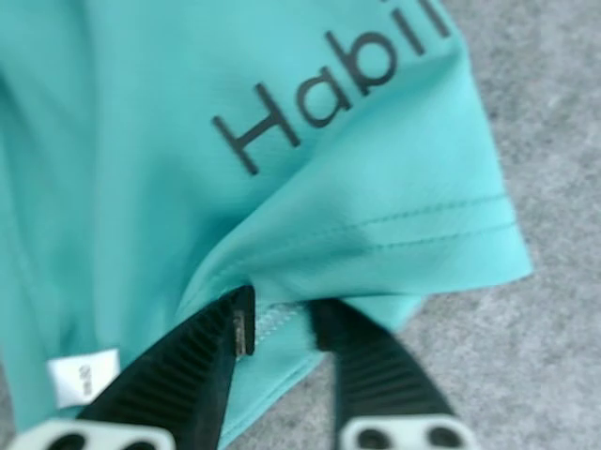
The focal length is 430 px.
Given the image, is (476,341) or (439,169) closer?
(439,169)

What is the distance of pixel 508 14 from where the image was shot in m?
0.116

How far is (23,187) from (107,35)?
0.050 m

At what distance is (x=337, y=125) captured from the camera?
0.383ft

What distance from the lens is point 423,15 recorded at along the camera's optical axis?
112mm

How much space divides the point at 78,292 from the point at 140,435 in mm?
67

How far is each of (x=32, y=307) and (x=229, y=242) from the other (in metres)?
0.062

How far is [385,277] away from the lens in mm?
115

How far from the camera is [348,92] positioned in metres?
0.115

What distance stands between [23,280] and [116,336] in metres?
0.031

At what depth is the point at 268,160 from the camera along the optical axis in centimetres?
12.0

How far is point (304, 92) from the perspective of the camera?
116 mm

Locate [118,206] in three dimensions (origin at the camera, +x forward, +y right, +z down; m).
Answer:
(0.121, -0.050, -0.004)

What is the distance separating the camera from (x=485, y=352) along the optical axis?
131mm

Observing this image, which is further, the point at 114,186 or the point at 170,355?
the point at 114,186

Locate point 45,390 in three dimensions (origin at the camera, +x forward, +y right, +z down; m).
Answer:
(0.126, -0.073, 0.050)
